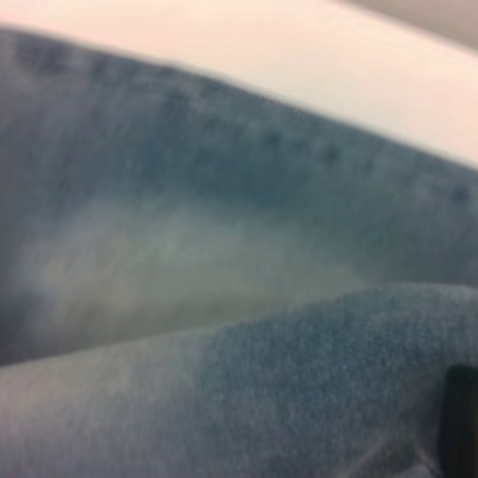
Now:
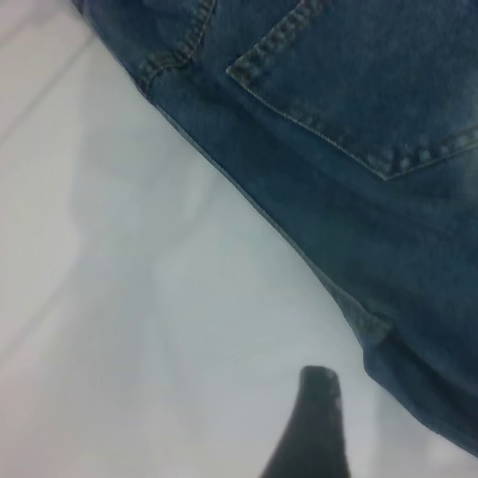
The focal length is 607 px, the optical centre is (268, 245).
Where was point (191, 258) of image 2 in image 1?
out of view
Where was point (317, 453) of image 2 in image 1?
on the gripper
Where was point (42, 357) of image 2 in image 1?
out of view
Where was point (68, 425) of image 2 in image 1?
out of view
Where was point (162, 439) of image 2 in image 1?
out of view
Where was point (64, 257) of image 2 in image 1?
out of view
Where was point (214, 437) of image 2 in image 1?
out of view
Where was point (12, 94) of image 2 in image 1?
out of view
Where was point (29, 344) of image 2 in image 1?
out of view
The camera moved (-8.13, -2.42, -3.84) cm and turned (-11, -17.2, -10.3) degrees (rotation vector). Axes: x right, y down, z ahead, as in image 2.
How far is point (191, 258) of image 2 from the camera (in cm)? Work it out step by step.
Same point in image 1: out of view, so can't triangulate
Depth ≈ 34.0 cm
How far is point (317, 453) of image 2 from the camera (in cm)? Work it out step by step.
Same point in image 1: it moves with the camera, so can't triangulate
Depth ≈ 9.2 cm
